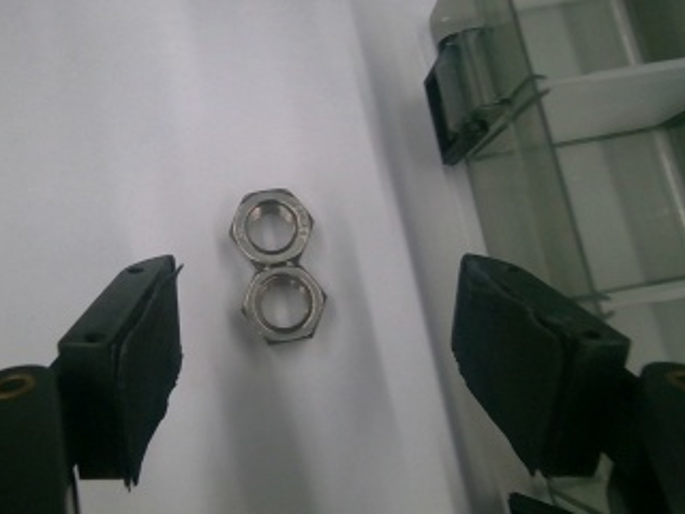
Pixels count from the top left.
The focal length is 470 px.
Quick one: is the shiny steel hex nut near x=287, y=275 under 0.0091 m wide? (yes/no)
No
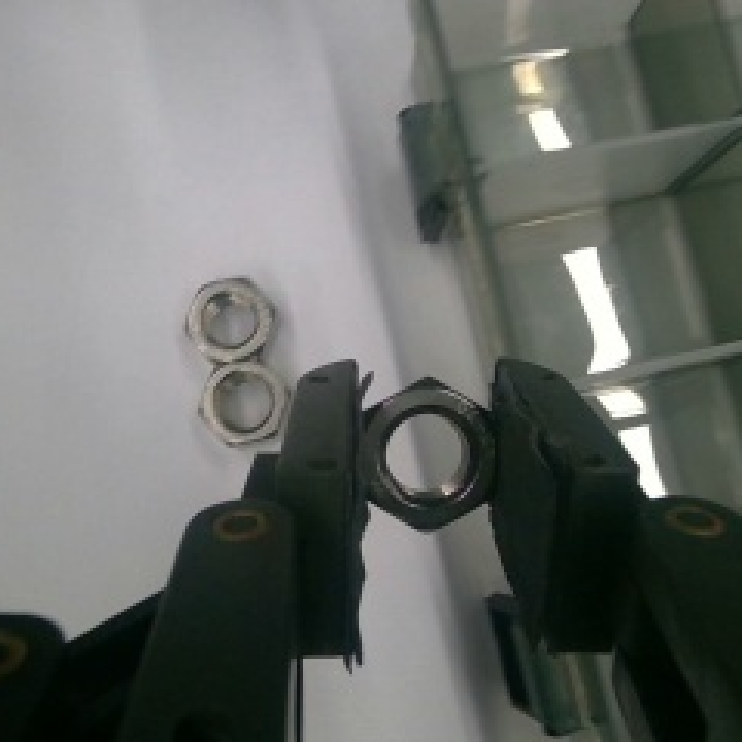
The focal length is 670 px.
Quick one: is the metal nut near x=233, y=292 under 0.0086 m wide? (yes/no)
No
